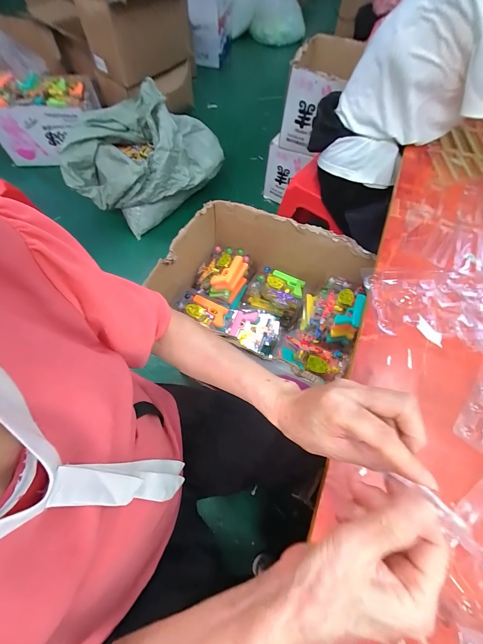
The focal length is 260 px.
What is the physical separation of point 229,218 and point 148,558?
2.557ft

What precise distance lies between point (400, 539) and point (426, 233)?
602mm

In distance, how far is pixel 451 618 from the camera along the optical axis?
10.82 inches

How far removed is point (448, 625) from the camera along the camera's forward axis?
0.899 ft

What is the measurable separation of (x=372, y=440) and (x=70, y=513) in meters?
0.249

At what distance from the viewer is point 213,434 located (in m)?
0.459

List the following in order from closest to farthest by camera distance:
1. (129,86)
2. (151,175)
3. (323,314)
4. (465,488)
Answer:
(465,488) → (323,314) → (151,175) → (129,86)

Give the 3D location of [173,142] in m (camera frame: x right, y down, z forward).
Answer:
(-0.323, -0.855, 1.253)

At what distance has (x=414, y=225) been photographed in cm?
57.3

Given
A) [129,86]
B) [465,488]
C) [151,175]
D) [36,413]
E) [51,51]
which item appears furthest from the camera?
[51,51]

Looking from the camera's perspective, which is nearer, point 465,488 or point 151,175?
point 465,488

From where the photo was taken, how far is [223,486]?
17.29 inches

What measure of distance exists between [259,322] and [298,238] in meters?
0.268

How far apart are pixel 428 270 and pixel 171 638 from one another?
60.0 cm

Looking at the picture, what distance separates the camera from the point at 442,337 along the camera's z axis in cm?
43.9

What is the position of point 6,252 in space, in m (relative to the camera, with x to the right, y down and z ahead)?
(-0.165, -0.049, 0.186)

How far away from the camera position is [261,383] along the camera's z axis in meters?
0.303

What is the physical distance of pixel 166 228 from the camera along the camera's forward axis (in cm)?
144.7

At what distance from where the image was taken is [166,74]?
1.906 m

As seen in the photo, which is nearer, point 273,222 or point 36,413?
point 36,413

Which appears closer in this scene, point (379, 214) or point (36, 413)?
point (36, 413)

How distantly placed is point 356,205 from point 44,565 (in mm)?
952

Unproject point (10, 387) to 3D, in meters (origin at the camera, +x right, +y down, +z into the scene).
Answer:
(-0.158, 0.044, 0.180)
